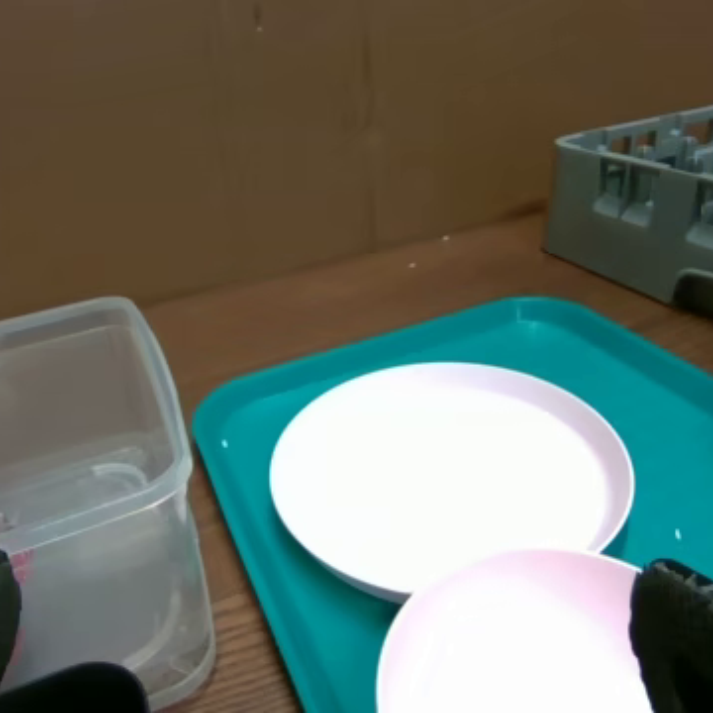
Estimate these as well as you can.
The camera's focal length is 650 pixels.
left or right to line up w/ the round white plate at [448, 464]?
The round white plate at [448, 464]? right.

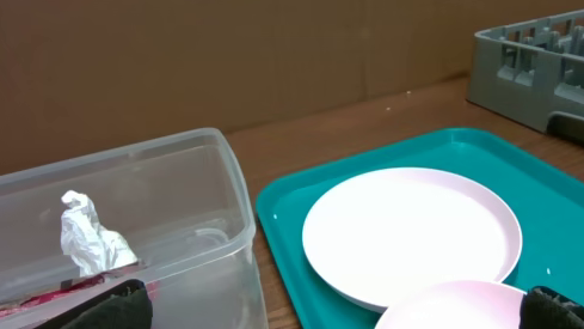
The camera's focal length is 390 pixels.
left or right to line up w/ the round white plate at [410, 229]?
The round white plate at [410, 229]? right.

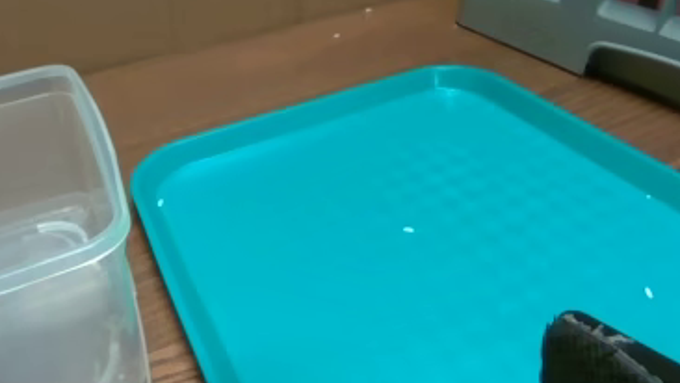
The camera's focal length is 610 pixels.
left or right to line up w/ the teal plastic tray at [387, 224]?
The teal plastic tray at [387, 224]? right.

